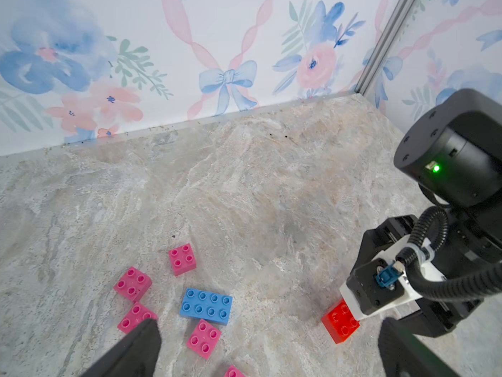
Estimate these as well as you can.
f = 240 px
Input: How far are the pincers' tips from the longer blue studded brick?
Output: about 25.5cm
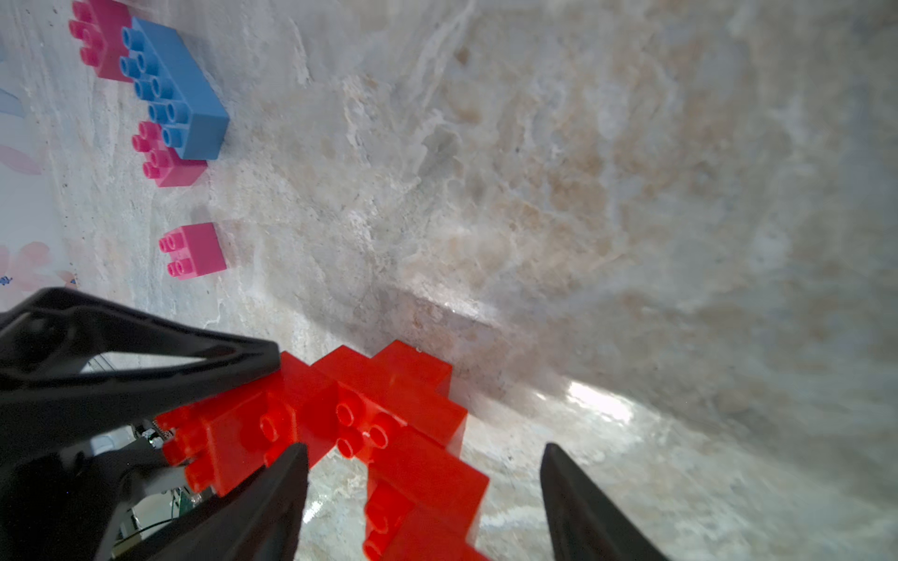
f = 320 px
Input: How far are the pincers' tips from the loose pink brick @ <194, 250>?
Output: about 20.2cm
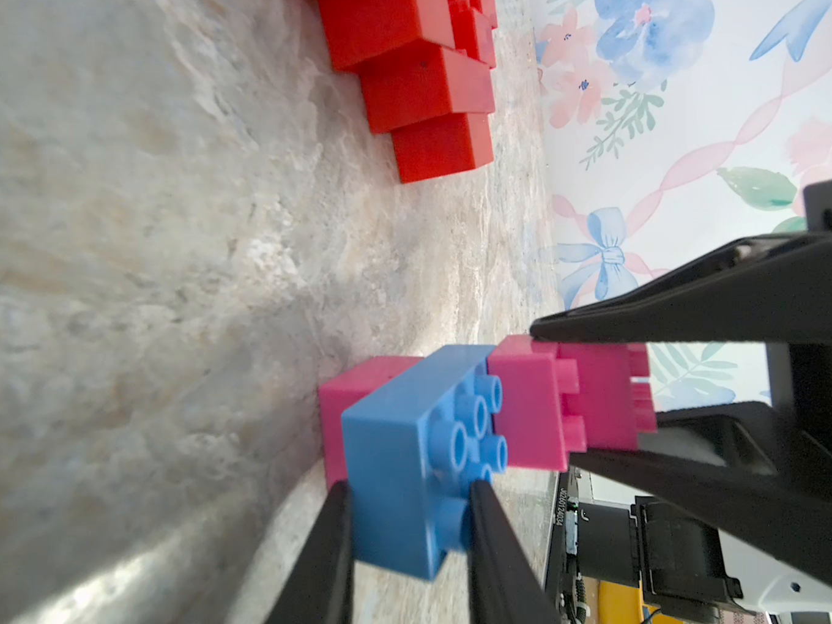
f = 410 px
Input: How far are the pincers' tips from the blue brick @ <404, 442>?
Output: about 2.3cm
